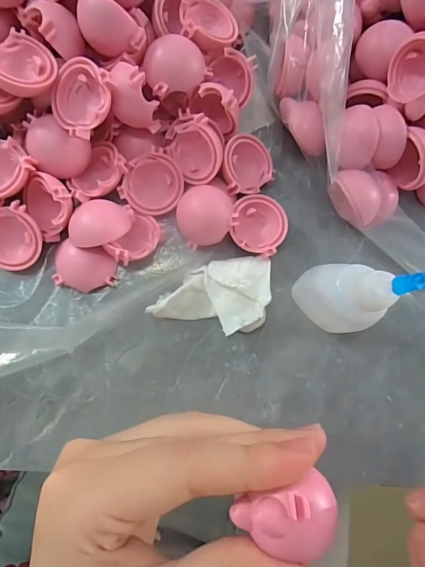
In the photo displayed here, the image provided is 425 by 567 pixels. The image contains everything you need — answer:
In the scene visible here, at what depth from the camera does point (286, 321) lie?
0.206 meters

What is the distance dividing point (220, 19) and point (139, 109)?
0.228 ft

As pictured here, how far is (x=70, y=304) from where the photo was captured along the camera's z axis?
19.4cm

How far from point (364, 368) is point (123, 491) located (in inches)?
5.66

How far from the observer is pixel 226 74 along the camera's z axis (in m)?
0.201

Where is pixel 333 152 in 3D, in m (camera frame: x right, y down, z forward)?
(0.057, -0.061, 0.182)

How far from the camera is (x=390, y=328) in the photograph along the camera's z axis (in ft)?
0.700

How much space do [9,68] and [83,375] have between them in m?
0.144

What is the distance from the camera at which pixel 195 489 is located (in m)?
0.116

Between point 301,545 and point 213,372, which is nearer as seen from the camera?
point 301,545

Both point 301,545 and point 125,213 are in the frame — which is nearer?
point 301,545

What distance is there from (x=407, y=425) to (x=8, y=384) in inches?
8.04

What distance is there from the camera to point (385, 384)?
0.210 metres

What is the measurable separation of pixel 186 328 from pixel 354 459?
0.110m

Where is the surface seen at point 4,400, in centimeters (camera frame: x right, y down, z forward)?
(-9.9, 5.6, 18.6)

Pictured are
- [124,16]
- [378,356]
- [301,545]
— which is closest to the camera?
[301,545]

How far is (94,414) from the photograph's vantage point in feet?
0.625

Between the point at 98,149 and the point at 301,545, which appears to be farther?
the point at 98,149

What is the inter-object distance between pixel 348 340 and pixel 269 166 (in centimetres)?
10.1

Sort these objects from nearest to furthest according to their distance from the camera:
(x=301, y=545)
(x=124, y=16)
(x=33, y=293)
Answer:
1. (x=301, y=545)
2. (x=124, y=16)
3. (x=33, y=293)

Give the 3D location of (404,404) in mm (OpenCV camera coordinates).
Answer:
(103, 65, 209)

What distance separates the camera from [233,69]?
0.199 meters

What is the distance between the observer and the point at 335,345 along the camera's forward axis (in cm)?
20.7
